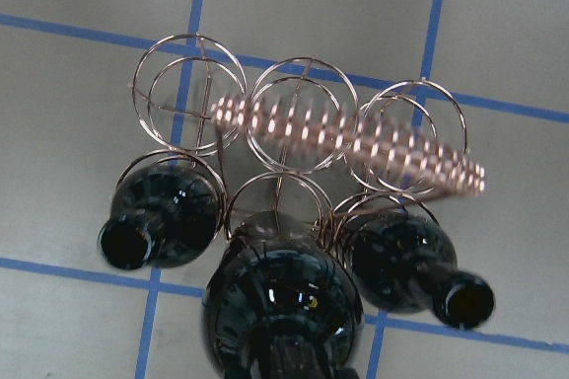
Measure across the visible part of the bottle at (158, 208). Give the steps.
Physical size ≈ 6.7 cm
Edges: (156, 165), (162, 266)
Size in the image = √((162 − 156)² + (266 − 165)²) = 101 px
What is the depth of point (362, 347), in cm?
47.5
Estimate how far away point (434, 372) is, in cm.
47.9
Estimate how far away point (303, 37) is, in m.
0.45
